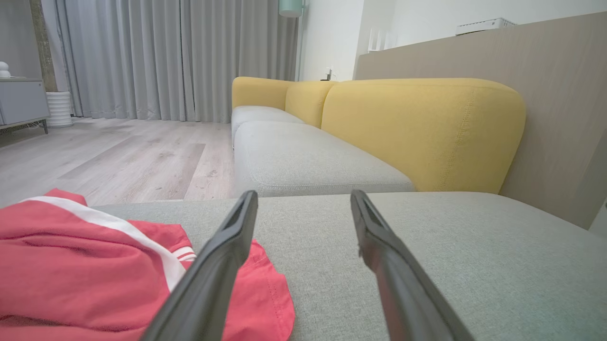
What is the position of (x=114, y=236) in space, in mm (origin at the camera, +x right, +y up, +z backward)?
(-152, -44, -180)

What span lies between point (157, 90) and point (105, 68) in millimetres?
621

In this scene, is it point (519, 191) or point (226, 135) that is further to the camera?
point (226, 135)

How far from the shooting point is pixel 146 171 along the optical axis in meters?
1.47

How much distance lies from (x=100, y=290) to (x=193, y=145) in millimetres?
2239

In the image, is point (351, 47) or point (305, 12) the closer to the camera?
point (351, 47)

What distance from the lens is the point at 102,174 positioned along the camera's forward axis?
4.457ft

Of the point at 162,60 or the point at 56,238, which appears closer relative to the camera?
the point at 56,238

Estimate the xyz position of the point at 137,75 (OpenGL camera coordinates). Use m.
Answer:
(-2.180, 1.388, -2.959)

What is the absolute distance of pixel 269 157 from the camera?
2.588 feet

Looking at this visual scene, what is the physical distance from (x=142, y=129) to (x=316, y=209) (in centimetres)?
293.0

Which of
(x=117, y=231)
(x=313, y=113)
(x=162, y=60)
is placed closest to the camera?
(x=117, y=231)

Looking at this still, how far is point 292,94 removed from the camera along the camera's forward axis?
2.42 meters

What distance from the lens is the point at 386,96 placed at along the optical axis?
100.1 centimetres

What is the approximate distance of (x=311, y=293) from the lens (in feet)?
0.79

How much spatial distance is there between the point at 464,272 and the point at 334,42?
2384mm

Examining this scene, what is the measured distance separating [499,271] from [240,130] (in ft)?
4.20

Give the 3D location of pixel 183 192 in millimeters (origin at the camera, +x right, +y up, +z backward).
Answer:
(-654, -64, -1256)

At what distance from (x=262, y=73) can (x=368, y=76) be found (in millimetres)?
2201

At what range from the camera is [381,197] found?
19.49 inches

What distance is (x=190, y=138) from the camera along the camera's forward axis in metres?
2.39

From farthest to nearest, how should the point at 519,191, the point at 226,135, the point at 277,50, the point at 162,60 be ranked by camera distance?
the point at 277,50 > the point at 162,60 > the point at 226,135 > the point at 519,191

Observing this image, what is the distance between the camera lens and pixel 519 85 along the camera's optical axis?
0.77 meters
